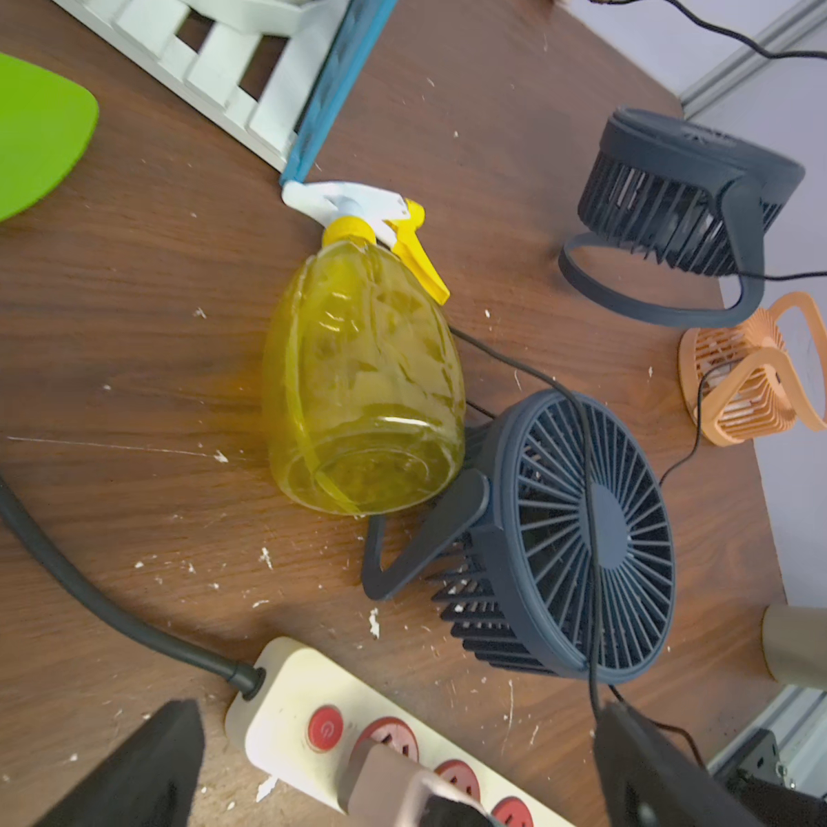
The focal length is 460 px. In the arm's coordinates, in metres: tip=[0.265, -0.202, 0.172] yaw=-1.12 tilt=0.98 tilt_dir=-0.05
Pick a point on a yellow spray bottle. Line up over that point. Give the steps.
Yellow spray bottle: at (364, 371)
Spot straight below the gripper: (217, 667)
Gap right in the picture ≈ 0.019 m
Gap up in the picture ≈ 0.100 m
Picture right, in the arm's axes = (cos(yaw), sin(yaw)) = (cos(-1.12), sin(-1.12)) = (0.436, -0.900)
Picture up, in the arm's axes = (-sin(yaw), cos(yaw)) = (0.900, 0.436)
Move = gap right × picture right + gap up × picture up = 0.019 × (0.436, -0.900) + 0.100 × (0.900, 0.436) = (0.098, 0.026) m
New position = tip + move = (0.265, -0.202) + (0.098, 0.026) = (0.363, -0.176) m
Distance to move = √(0.098² + 0.026²) = 0.101 m
Lined up before moving (within 0.02 m)? 0.101 ≥ 0.02, so no
